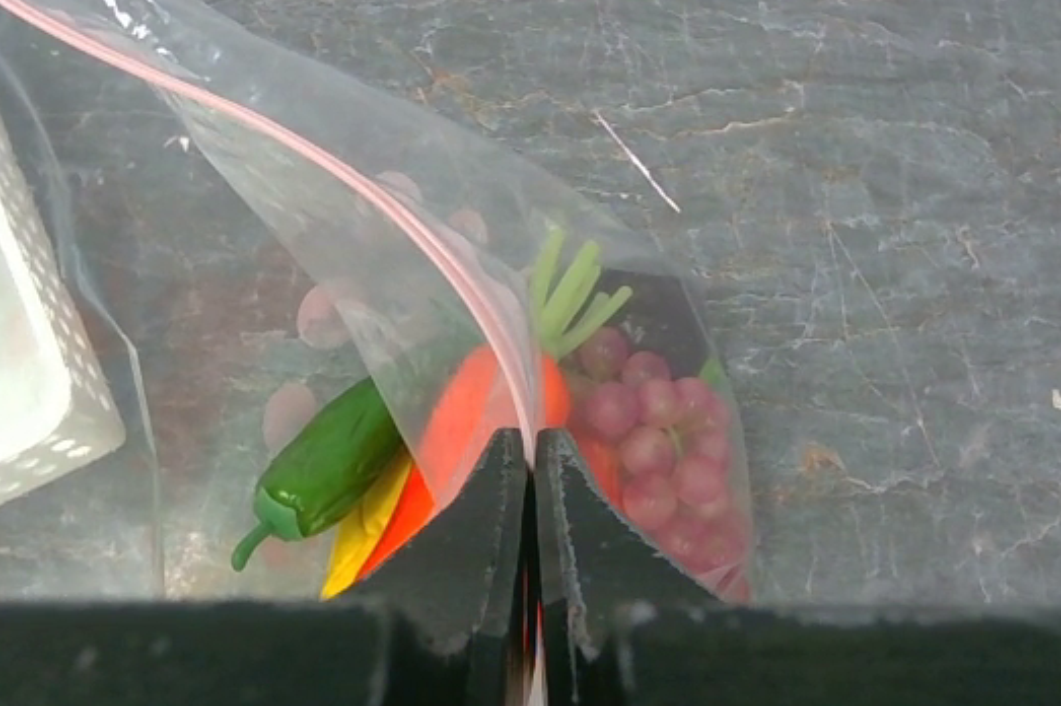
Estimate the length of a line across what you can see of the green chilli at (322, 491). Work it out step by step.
True span ≈ 2.8 cm
Opposite edges: (281, 453), (346, 514)
Span in pixels = √((346 - 281)² + (514 - 453)²) = 89 px
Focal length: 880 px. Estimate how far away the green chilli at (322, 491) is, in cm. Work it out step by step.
Distance from the camera = focal length × true span / span in pixels = 880 × 2.8 / 89 = 27.7 cm
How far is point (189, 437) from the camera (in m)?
0.38
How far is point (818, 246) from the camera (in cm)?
42.9
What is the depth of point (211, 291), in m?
0.40
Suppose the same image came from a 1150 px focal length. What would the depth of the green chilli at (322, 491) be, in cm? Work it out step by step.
Distance from the camera = focal length × true span / span in pixels = 1150 × 2.8 / 89 = 36.2 cm
